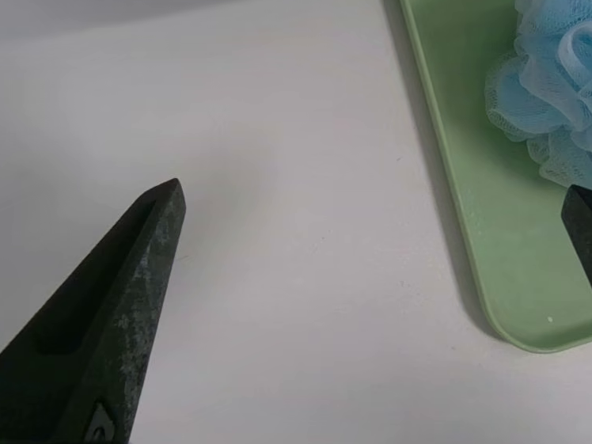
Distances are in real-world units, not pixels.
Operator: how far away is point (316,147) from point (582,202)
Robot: 17.6 cm
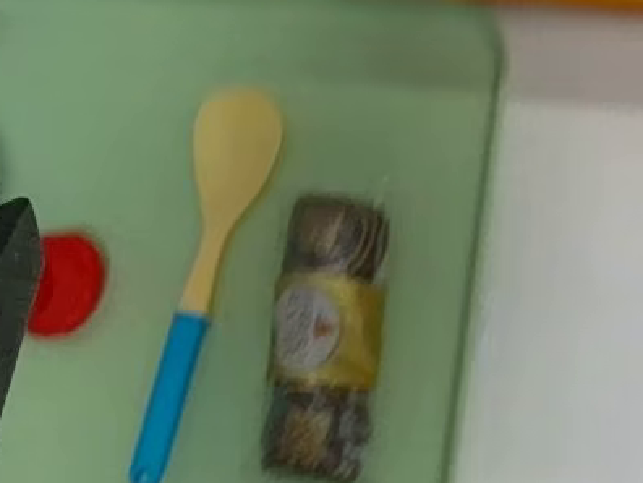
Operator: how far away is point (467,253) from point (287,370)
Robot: 9.4 cm
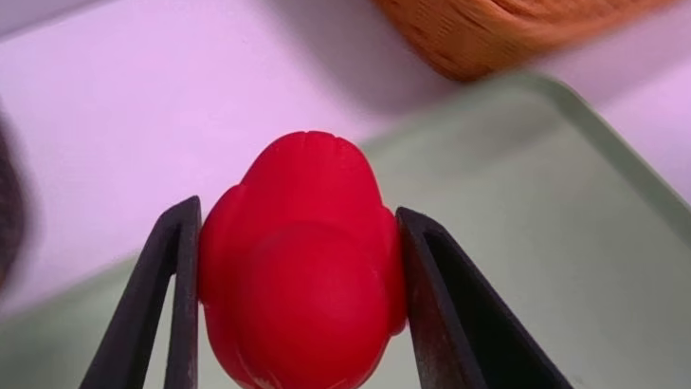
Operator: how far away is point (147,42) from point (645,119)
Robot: 30.0 cm
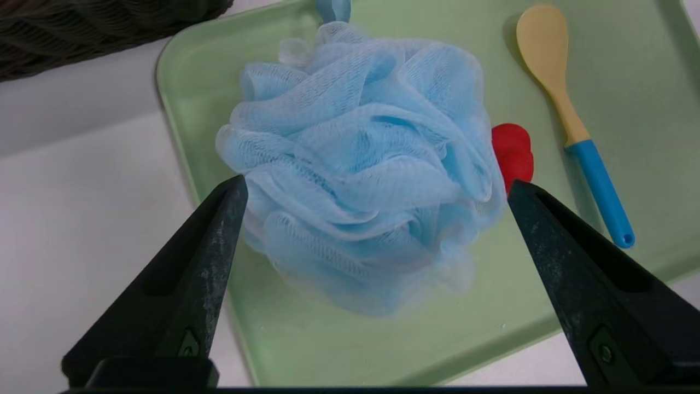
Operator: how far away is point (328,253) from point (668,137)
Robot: 28.4 cm
